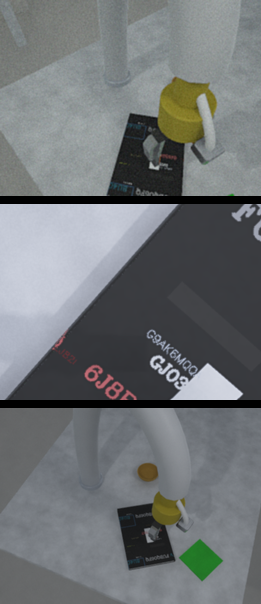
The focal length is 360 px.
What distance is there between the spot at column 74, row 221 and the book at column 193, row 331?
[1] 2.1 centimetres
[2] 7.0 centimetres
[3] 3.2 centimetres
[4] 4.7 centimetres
[2]
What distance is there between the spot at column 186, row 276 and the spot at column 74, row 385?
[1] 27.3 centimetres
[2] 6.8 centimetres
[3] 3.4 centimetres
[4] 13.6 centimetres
[2]
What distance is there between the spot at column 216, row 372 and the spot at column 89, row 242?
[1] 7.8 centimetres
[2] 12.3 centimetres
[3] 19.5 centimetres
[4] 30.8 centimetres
[1]
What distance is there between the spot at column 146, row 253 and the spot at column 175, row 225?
1.6 centimetres
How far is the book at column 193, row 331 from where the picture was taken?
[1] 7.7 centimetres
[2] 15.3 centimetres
[2]
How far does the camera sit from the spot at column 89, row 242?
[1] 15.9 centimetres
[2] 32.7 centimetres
[1]
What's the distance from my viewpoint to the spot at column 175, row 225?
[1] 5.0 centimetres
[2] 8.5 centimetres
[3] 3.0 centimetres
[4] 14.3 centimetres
[4]
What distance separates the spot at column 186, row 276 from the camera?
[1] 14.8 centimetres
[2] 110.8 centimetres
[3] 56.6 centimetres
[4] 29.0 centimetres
[1]
